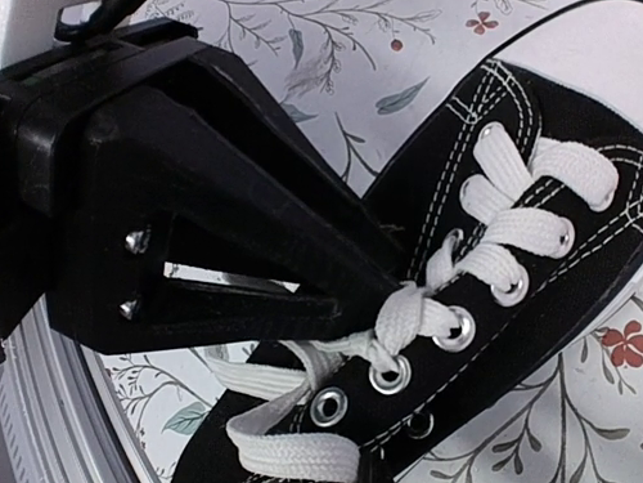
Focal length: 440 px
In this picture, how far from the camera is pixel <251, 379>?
12.8 centimetres.

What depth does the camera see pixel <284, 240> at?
9.1 centimetres.

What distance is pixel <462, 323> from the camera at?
8.9 centimetres.

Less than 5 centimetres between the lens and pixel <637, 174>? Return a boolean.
False

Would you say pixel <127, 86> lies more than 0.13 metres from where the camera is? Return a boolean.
False

